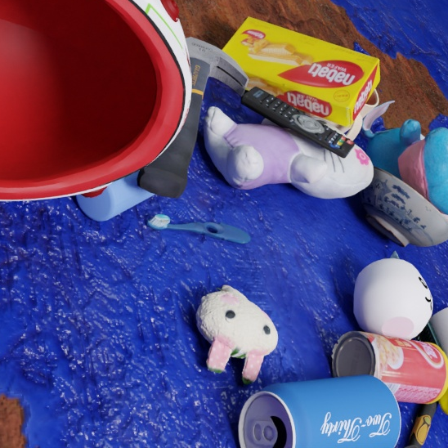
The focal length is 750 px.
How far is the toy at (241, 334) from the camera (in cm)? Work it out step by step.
Endpoints: (242, 293), (243, 382)
Real size ≈ 8.5 cm
Size in the image = √((243 - 242)² + (382 - 293)²) = 89 px
Depth = focal length · real size / size in the image = 750 · 8.5 / 89 = 71.6 cm
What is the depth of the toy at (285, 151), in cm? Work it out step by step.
Endpoints: (203, 136), (371, 182)
Real size ≈ 21.1 cm
Size in the image = √((371 - 203)² + (182 - 136)²) = 174 px
Depth = focal length · real size / size in the image = 750 · 21.1 / 174 = 90.9 cm
